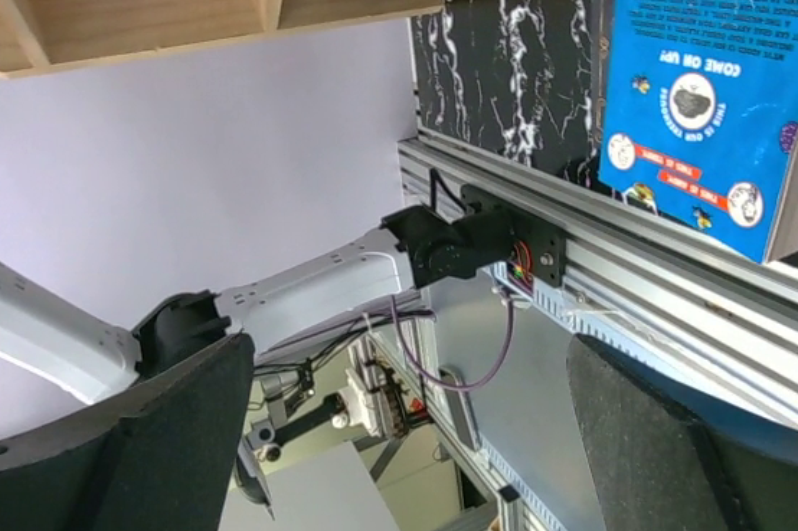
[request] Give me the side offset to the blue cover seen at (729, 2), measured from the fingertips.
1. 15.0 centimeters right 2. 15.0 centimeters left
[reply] 1.
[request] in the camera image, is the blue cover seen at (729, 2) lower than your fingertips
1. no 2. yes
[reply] 1.
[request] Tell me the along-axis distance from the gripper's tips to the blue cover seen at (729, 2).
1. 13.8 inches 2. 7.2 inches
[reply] 2.
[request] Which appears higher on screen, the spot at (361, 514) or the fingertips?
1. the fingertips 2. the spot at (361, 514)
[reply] 1.
